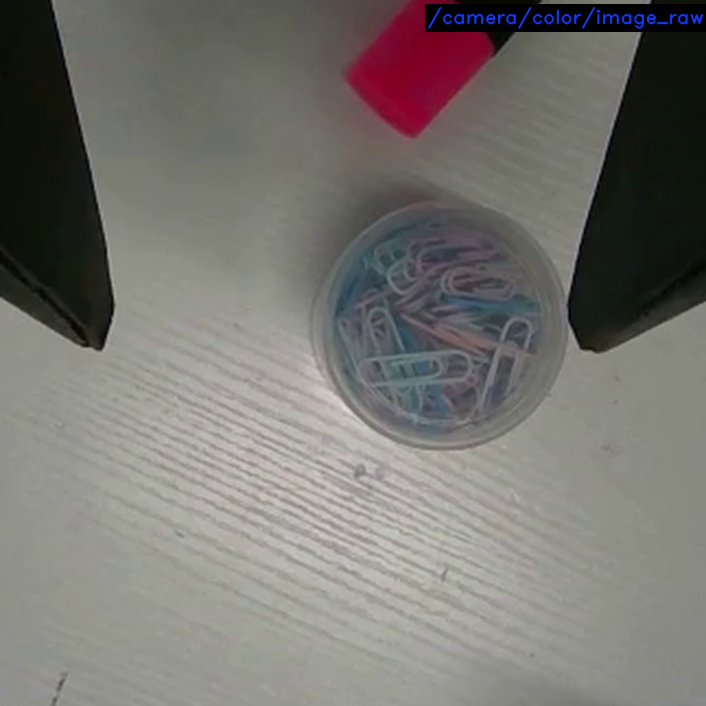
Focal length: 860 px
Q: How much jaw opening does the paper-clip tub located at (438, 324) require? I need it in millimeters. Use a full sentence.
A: To fit around the paper-clip tub located at (438, 324), the fingers should spread 62 millimetres.
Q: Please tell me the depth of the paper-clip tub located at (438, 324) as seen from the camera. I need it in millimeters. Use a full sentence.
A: The distance from the camera to the paper-clip tub located at (438, 324) is 205 millimetres.
